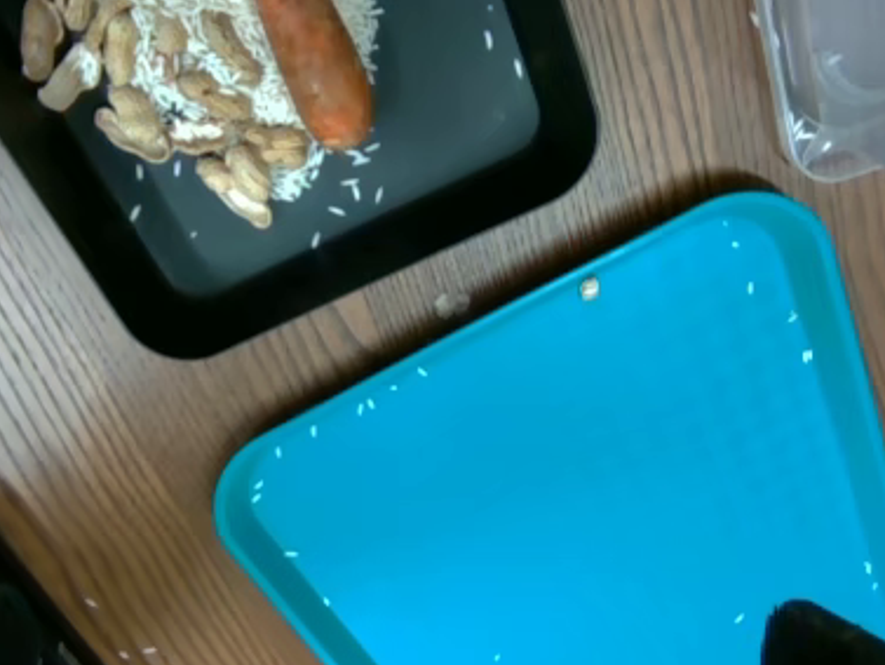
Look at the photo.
Which direction and how far sideways to align the fingertips with the black tray at pixel x=484, y=135? No need to be exact. Don't use digits. Right by three centimetres.
In the gripper's camera frame: up or down to point at the black tray at pixel x=484, y=135? Up.
left or right to line up w/ the teal tray at pixel x=527, y=529? Right.
